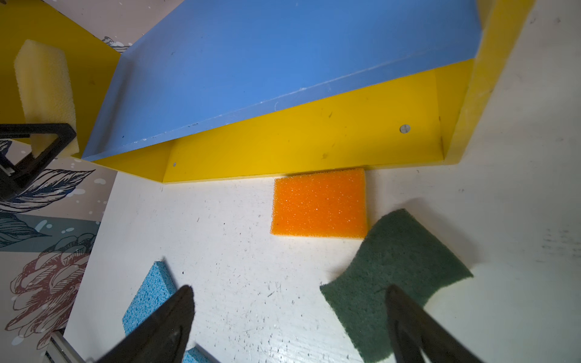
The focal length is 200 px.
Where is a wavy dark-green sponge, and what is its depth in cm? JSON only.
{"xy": [396, 267], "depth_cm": 17.7}
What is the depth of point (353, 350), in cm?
19.7
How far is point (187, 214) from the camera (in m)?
0.385
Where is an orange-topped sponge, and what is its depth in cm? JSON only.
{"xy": [319, 204], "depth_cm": 23.3}
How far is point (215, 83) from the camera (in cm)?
17.9
